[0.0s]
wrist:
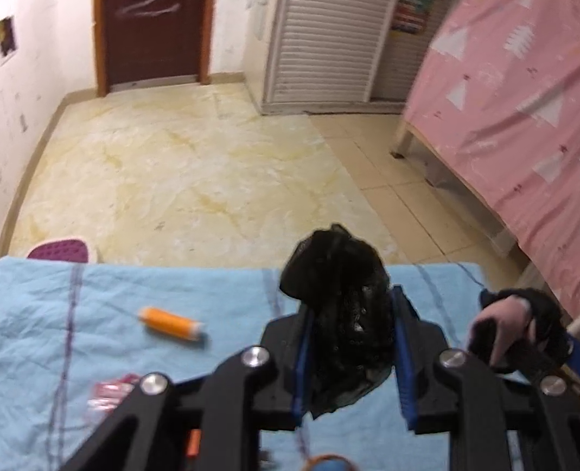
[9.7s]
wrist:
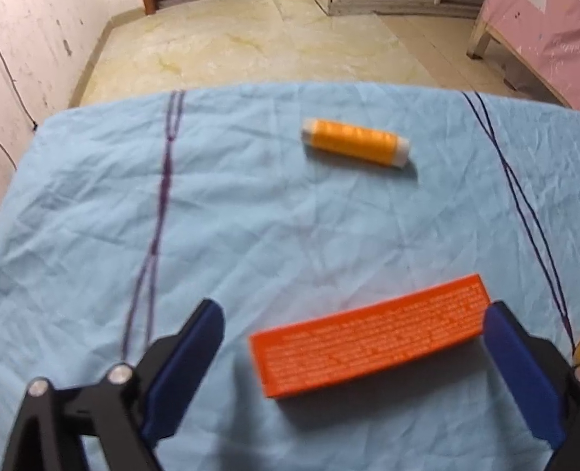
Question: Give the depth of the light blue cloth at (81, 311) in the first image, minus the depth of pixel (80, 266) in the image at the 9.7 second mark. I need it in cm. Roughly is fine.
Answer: 12cm

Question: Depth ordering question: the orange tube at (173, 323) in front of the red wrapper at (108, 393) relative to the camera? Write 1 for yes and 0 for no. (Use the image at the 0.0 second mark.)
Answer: 0

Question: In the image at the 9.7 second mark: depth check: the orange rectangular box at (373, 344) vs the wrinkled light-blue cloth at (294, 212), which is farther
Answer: The wrinkled light-blue cloth

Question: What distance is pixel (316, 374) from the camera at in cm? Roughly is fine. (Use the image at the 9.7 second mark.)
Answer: Approximately 10cm

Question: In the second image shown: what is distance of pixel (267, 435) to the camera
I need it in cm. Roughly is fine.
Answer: Approximately 11cm

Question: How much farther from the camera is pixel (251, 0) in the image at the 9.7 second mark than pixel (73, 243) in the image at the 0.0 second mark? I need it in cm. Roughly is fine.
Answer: 76cm

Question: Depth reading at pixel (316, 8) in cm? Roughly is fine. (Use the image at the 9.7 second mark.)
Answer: Approximately 175cm

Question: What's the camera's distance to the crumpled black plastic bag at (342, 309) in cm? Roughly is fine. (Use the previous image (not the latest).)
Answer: Approximately 10cm

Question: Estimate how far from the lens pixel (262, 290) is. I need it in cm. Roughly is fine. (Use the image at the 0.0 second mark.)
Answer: Approximately 31cm

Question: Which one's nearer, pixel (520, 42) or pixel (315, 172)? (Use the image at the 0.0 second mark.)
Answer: Pixel (520, 42)

